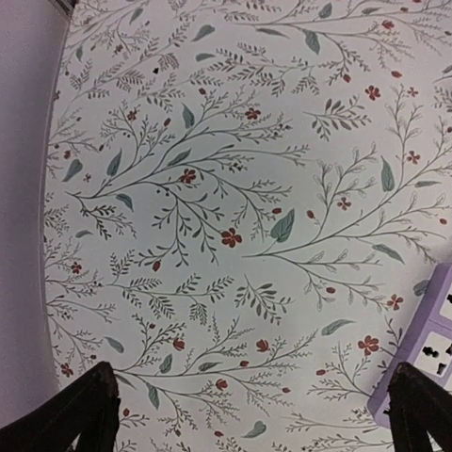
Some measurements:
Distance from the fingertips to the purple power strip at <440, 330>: 8.5 inches.
